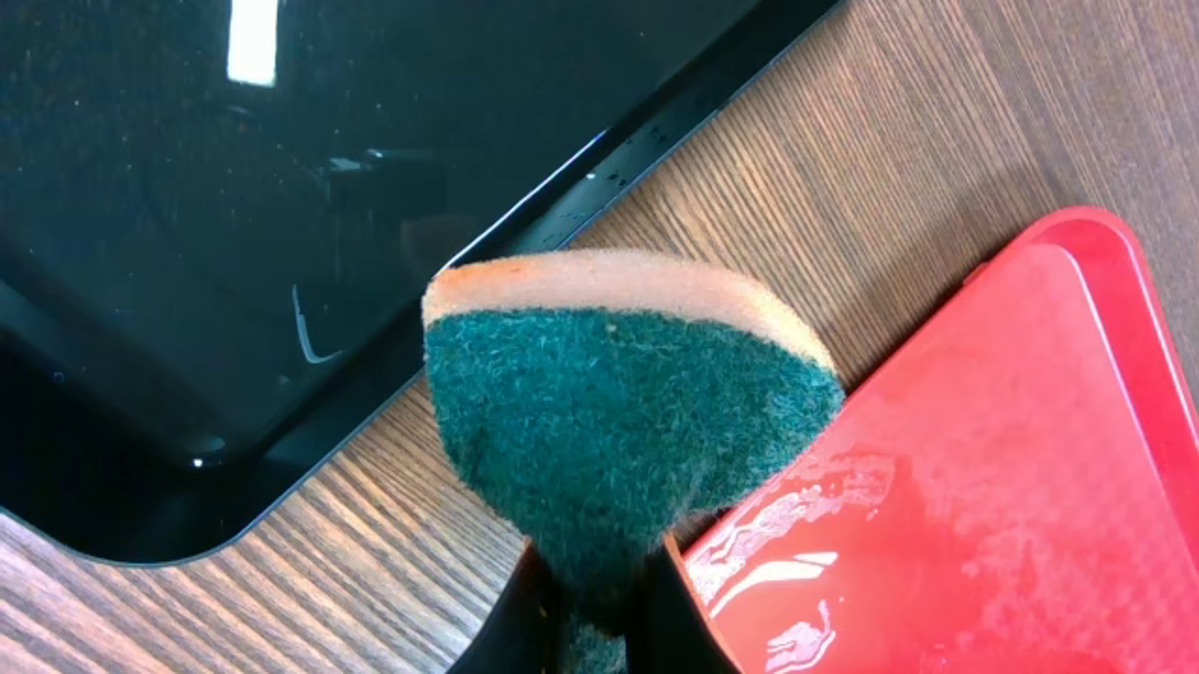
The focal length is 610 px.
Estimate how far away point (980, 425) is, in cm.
25.9
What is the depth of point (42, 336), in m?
0.15
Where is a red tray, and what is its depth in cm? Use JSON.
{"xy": [967, 542], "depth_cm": 27.3}
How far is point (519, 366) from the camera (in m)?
0.07
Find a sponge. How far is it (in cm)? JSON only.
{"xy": [634, 384], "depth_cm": 7.0}
